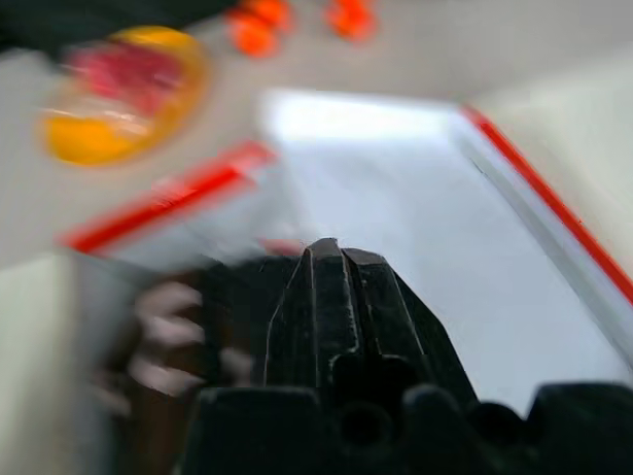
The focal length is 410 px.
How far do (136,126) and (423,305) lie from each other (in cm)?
39.1

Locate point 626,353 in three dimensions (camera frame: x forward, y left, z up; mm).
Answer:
(207, -158, -60)

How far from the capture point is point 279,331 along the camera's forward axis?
7.1cm

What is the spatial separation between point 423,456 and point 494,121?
29.1 centimetres

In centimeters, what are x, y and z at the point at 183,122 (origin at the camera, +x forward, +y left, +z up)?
(38.8, 12.8, 11.1)

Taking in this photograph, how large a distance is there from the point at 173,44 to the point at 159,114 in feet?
0.277

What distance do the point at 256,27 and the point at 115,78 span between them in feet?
0.496

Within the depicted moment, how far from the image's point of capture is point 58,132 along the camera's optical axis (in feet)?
1.321

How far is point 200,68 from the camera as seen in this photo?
414mm

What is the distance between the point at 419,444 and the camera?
0.055 m

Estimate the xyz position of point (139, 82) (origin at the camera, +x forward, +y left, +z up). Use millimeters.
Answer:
(404, 179, 156)

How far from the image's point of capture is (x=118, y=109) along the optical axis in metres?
0.392

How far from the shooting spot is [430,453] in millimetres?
54

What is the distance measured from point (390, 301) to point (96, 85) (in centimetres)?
44.0

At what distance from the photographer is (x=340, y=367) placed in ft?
0.204

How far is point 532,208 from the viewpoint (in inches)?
9.91

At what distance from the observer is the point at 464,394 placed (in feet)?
0.214

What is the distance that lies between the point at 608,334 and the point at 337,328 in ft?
0.696
